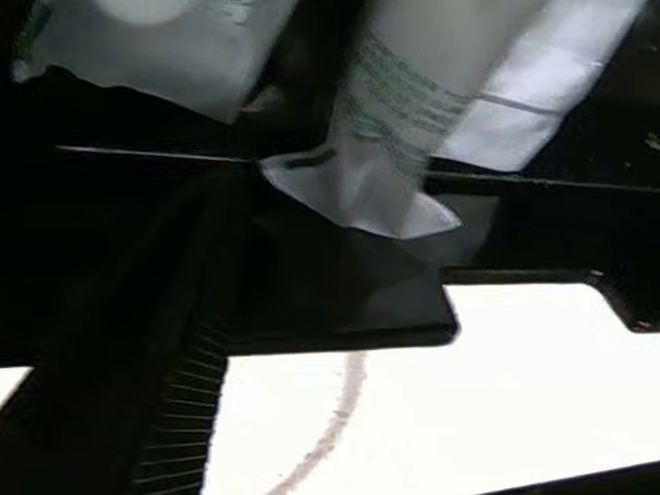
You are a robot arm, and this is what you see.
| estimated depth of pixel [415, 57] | 13.3 centimetres |
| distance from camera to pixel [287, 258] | 14.9 centimetres |
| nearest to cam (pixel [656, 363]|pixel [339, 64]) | Pixel [339, 64] |
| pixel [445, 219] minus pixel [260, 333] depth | 2.8 centimetres |
